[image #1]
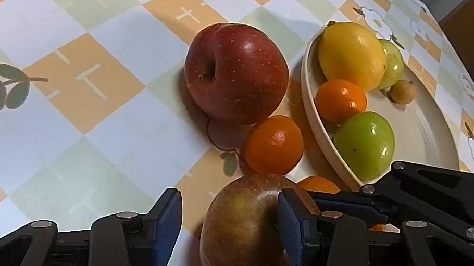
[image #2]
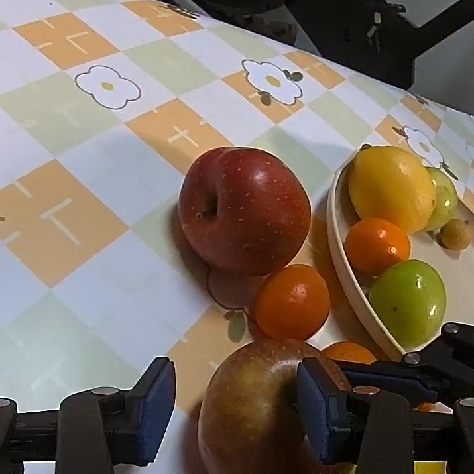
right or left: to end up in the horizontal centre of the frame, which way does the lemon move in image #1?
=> left
